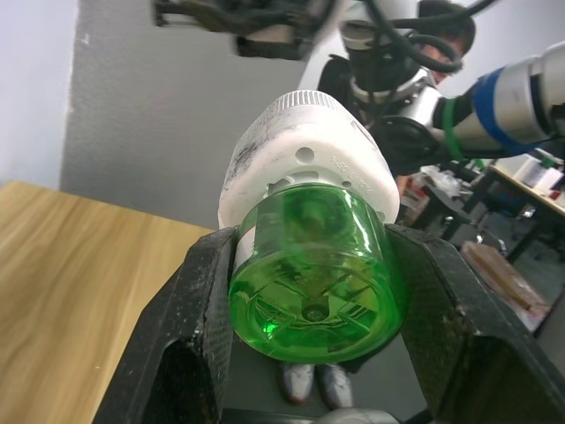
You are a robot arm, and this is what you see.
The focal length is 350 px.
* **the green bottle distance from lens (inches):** 3
